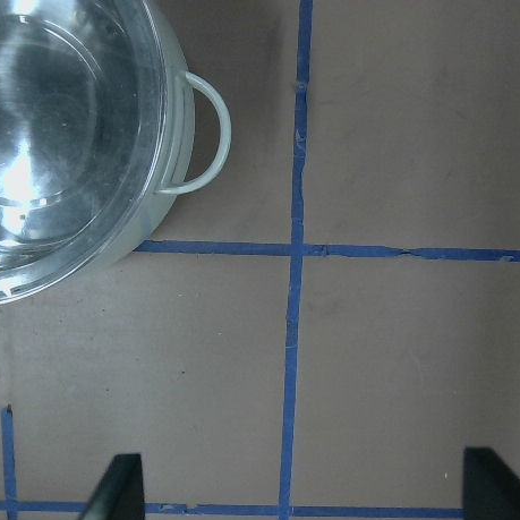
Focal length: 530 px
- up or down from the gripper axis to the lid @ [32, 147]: up
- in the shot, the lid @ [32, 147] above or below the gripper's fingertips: above
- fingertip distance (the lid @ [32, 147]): 293 mm
